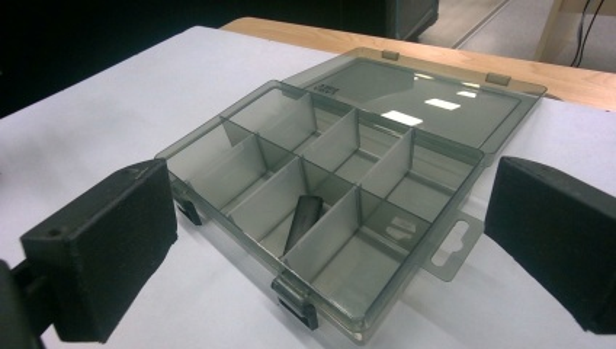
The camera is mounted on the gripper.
Compared with point (318, 156), is point (522, 226) closer to the camera?
A. No B. Yes

B

At what distance from the camera does point (276, 329) appear?
A. 17.8 cm B. 9.7 cm C. 5.3 cm

A

Point (195, 29) vs point (538, 128), which is nearer the lens?
A. point (195, 29) B. point (538, 128)

B

How far is point (515, 297) from me, looking through this camera?
A. 2.2 cm B. 4.3 cm C. 8.6 cm D. 17.0 cm

D

Checking: how far is point (422, 247) from my camera right now?
A. 59.1 cm B. 8.0 cm C. 15.5 cm D. 30.3 cm

C

